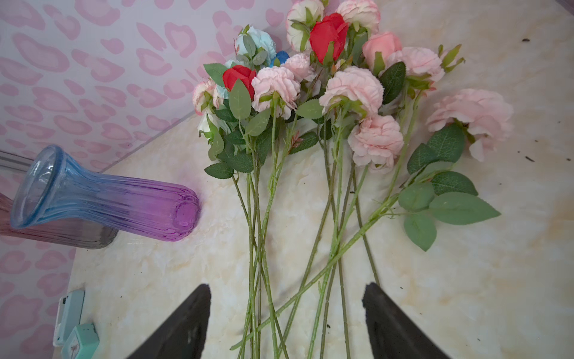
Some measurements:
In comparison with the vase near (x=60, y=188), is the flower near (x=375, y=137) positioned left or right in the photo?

Right.

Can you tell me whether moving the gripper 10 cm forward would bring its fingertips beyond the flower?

No.

